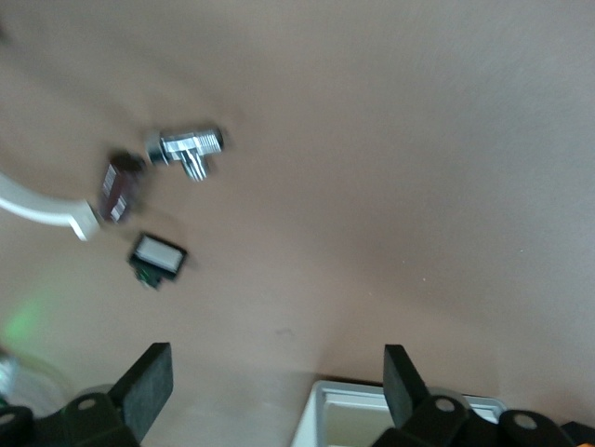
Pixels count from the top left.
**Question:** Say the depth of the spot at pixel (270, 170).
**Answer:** around 12.2 in

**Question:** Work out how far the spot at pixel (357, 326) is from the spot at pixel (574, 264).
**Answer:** around 9.2 in

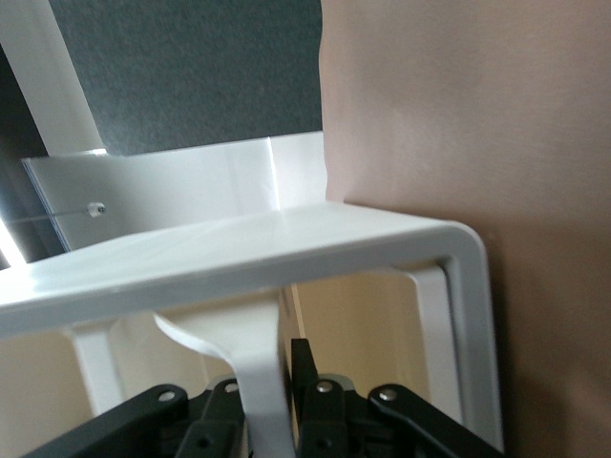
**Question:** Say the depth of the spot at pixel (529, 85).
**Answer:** around 4.6 in

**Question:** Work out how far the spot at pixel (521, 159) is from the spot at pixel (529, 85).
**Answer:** around 0.9 in

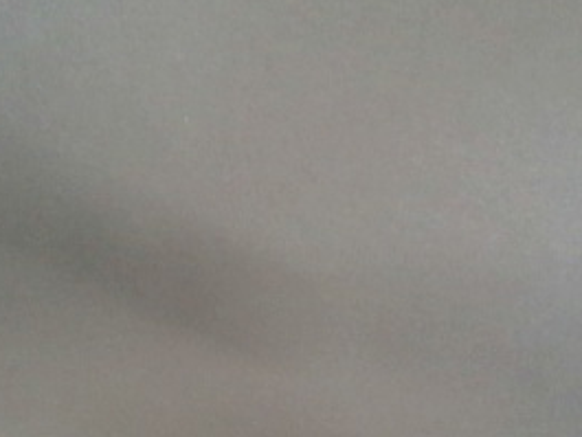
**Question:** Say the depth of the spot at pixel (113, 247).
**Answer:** around 10.6 in

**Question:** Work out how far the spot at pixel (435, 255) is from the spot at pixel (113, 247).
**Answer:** around 4.0 in

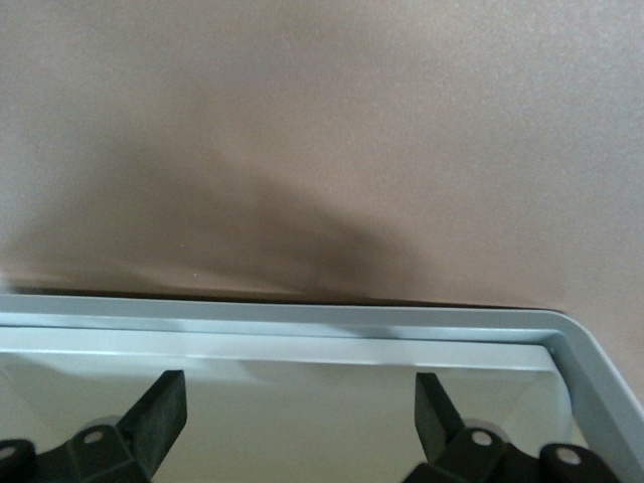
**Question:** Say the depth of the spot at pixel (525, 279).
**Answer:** around 6.4 in

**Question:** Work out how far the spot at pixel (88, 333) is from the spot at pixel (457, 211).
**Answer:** around 6.2 in

